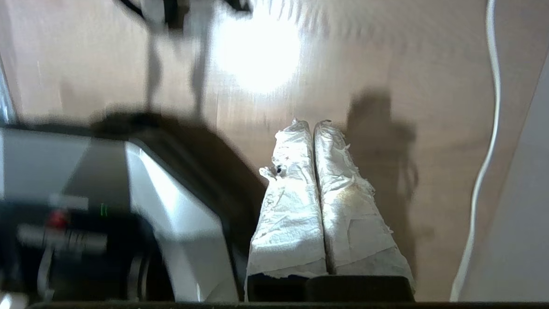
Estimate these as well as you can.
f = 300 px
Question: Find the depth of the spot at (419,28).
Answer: Around 21.6 in.

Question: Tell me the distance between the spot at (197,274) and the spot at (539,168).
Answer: Around 24.3 in.

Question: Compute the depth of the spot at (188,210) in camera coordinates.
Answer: Around 16.7 in.

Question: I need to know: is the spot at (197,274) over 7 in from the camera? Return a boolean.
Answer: True

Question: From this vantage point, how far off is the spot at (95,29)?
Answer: Around 24.0 in.

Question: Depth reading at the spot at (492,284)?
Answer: Around 24.2 in.

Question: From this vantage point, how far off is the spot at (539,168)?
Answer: Around 20.6 in.

